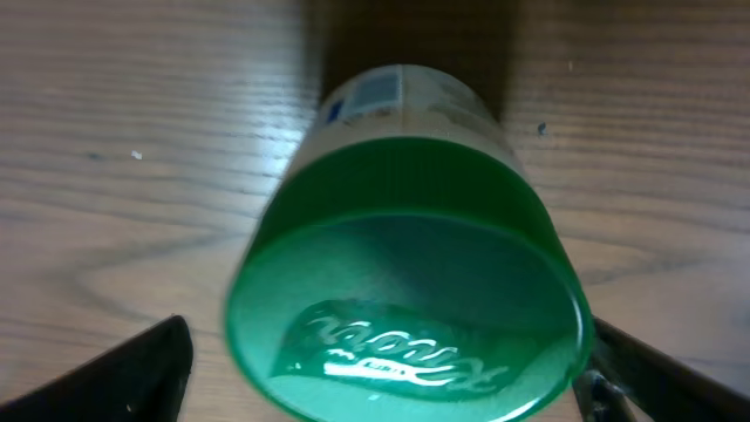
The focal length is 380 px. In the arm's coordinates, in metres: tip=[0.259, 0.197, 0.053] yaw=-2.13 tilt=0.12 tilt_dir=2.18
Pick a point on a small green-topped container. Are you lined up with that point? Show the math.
Small green-topped container: pixel (410, 315)
Where the gripper would land: (370, 348)
Offset right in the image ~ 0.008 m
Offset up in the image ~ 0.029 m
Image right, in the arm's axes = (cos(yaw), sin(yaw)) = (cos(-2.13), sin(-2.13)) = (-0.531, -0.848)
Image up, in the arm's axes = (-sin(yaw), cos(yaw)) = (0.848, -0.531)
Move = offset right * image right + offset up * image up = 0.008 * (-0.531, -0.848) + 0.029 * (0.848, -0.531) = (0.020, -0.022) m
Goal = tip + move = (0.259, 0.197) + (0.020, -0.022) = (0.279, 0.175) m
Length of the move = sqrt(0.020**2 + (-0.022)**2) = 0.030 m
Lined up (within 0.02 m)? 0.030 >= 0.02, so no
